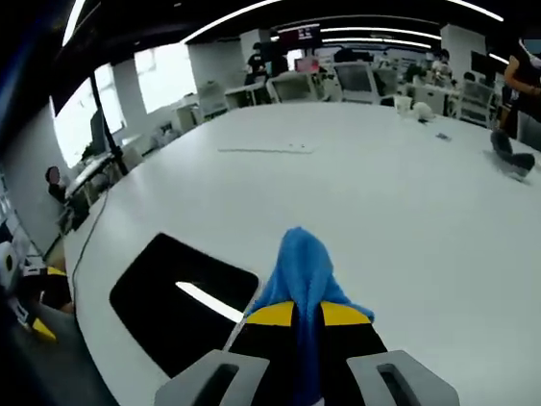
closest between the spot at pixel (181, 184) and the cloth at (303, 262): The cloth at (303, 262).
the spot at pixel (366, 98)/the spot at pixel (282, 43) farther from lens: The spot at pixel (282, 43).
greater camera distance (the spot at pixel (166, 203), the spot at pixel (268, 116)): The spot at pixel (268, 116).
